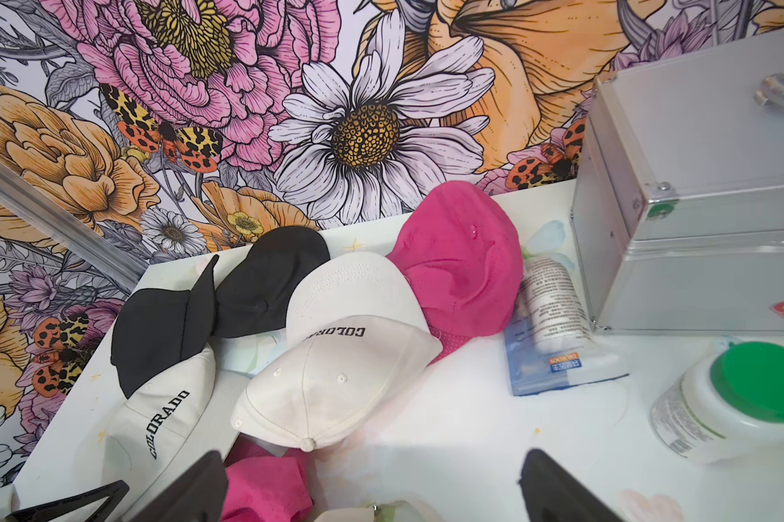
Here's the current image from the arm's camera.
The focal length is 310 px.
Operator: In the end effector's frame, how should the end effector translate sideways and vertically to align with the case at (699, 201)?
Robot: 0.195 metres to the right; 0.047 metres up.
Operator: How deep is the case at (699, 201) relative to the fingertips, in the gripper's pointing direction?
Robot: About 0.126 metres.
